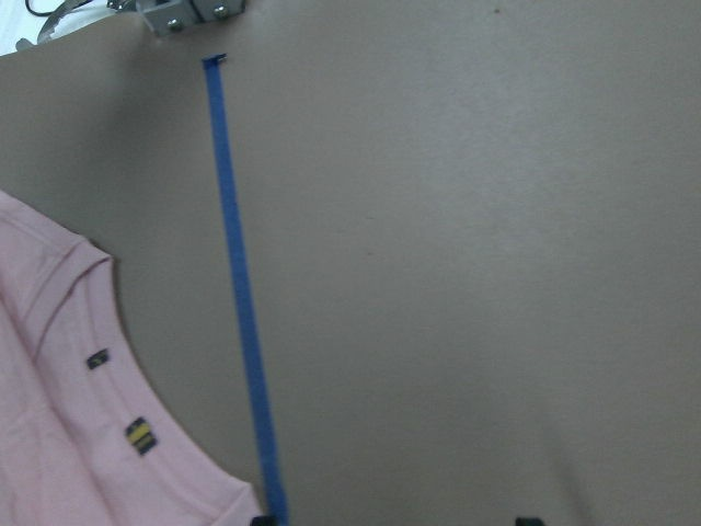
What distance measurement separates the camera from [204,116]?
323 millimetres

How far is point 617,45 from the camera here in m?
0.299

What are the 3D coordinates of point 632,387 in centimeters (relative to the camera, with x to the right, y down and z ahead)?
(13.2, 5.9, 23.9)

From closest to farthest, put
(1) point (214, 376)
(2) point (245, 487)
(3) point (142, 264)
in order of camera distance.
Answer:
1. (2) point (245, 487)
2. (1) point (214, 376)
3. (3) point (142, 264)

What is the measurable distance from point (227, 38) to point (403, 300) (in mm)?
217

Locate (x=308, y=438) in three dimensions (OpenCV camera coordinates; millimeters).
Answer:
(-22, 88, 252)

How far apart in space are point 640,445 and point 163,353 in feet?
0.791

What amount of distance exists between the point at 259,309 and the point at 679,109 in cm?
25.8

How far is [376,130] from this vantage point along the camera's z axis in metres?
0.302

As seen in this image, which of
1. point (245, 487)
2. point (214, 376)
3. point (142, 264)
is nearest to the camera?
point (245, 487)

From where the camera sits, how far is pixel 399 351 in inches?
10.20

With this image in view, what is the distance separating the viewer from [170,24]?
0.336m

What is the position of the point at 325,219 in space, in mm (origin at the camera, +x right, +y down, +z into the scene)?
(-15, -24, 289)

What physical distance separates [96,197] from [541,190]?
265 mm

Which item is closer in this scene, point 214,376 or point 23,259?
point 214,376

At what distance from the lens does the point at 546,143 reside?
0.934 ft

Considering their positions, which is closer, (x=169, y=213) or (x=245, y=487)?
(x=245, y=487)

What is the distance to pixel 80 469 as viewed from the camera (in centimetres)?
26.1

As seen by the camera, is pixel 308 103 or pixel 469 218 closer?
pixel 469 218

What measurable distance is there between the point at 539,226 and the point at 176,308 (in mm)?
204

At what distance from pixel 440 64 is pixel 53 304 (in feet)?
0.893

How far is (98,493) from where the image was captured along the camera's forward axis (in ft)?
0.840

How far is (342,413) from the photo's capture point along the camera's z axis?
9.97 inches
